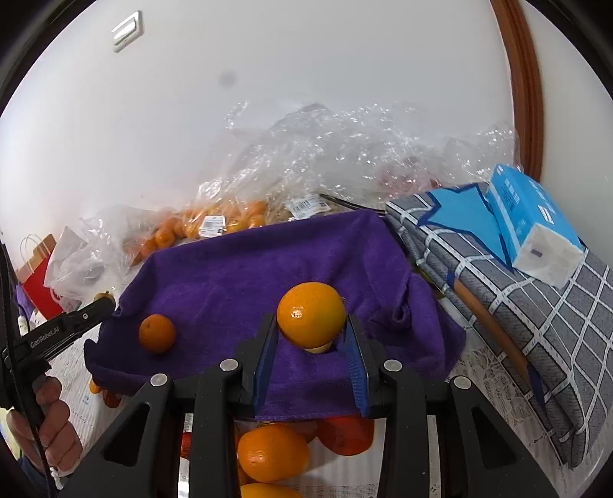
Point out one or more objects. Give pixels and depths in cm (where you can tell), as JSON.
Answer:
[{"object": "grey checked cloth", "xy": [536, 333]}, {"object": "blue tissue pack", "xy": [536, 226]}, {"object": "orange", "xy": [311, 314], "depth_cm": 10.5}, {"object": "pale fruit", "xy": [321, 348]}]

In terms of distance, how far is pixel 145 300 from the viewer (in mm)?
259

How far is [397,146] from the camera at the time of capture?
0.337 metres

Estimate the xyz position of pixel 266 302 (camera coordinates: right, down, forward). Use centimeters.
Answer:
(-4.5, 4.2, 23.2)

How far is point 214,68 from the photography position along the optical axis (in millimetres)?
293

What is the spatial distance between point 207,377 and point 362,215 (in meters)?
0.247

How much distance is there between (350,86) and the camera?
319 millimetres

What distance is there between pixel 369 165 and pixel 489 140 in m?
0.272

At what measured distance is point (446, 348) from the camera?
0.492 feet

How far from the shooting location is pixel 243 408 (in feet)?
0.202

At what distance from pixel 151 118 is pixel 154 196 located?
0.596 ft

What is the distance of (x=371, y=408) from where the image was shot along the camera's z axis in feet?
0.203

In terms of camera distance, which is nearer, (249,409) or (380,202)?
(249,409)

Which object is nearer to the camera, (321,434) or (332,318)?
(332,318)

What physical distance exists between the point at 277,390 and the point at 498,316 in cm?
15.9

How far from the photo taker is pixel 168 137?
1.200ft

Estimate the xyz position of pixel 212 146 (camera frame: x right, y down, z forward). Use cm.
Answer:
(-18.6, -21.8, 38.3)

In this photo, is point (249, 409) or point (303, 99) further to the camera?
point (303, 99)
